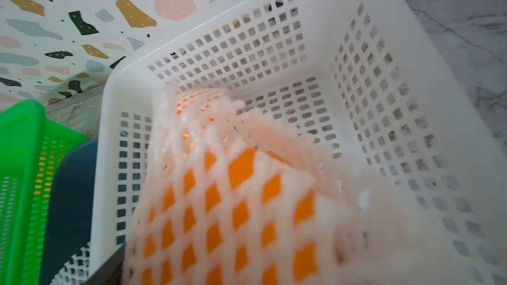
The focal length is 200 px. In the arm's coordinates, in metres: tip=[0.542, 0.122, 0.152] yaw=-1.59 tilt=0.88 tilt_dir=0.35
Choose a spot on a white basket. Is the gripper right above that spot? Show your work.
White basket: at (316, 45)
Spot straight below the gripper: (284, 213)
Gap right in the picture ≈ 0.051 m
Gap up in the picture ≈ 0.153 m
Picture right, in the arm's axes = (cos(yaw), sin(yaw)) = (cos(-1.59), sin(-1.59)) = (-0.019, -1.000)
Picture up, in the arm's axes = (-sin(yaw), cos(yaw)) = (1.000, -0.019)
Move = gap right × picture right + gap up × picture up = 0.051 × (-0.019, -1.000) + 0.153 × (1.000, -0.019) = (0.152, -0.054) m
New position = tip + move = (0.542, 0.122) + (0.152, -0.054) = (0.694, 0.068) m
Length of the move = √(0.152² + (-0.054)²) = 0.161 m
Lined up (within 0.02 m)? 0.161 ≥ 0.02, so no
